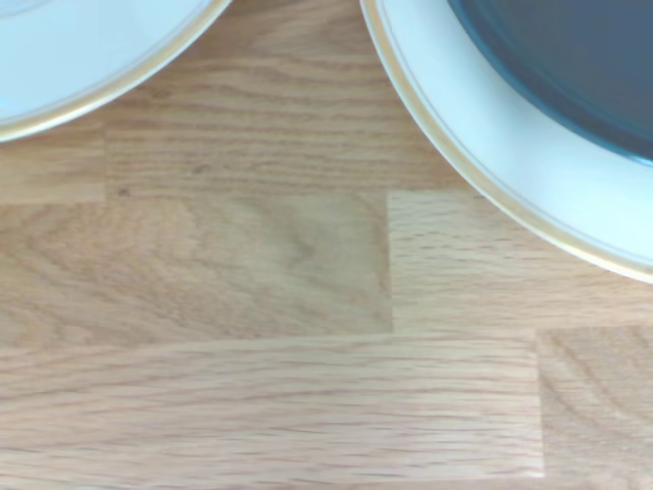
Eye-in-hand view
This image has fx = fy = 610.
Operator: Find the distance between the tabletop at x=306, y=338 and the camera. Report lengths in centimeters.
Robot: About 20.9 centimeters.
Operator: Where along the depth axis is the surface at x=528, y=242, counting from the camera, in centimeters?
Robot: About 21.5 centimeters.
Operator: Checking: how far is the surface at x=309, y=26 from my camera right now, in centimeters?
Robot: About 21.3 centimeters.
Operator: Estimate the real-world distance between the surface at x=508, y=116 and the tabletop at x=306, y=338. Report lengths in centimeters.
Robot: About 9.9 centimeters.
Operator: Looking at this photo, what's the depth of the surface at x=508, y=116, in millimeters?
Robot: About 200 millimeters.
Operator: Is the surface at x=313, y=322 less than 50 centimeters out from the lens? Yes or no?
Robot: Yes.
